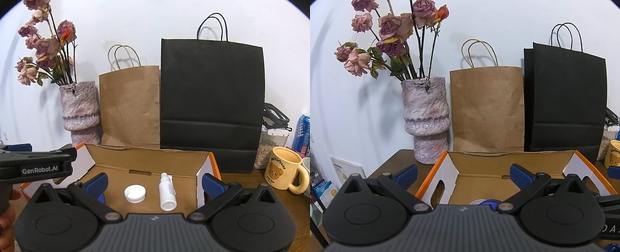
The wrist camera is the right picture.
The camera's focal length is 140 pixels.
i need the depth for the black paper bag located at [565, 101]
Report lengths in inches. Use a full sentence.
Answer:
Looking through the camera, the black paper bag located at [565, 101] is about 11.5 inches away.
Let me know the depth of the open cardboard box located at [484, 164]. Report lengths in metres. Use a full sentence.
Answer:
The distance between the lens and the open cardboard box located at [484, 164] is 0.329 metres.
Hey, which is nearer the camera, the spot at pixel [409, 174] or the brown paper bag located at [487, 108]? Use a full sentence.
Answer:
Between the spot at pixel [409, 174] and the brown paper bag located at [487, 108], the one that comes first in depth is the spot at pixel [409, 174].
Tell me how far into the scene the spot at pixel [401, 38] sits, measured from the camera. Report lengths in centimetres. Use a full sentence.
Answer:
Along the camera's viewing axis, the spot at pixel [401, 38] is 23.6 centimetres out.
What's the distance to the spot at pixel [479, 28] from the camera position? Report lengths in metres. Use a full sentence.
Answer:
Relative to the camera, the spot at pixel [479, 28] sits at a depth of 0.366 metres.
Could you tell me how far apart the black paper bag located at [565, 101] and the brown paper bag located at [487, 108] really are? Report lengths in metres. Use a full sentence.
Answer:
distance from the black paper bag located at [565, 101] to the brown paper bag located at [487, 108] is roughly 0.211 metres
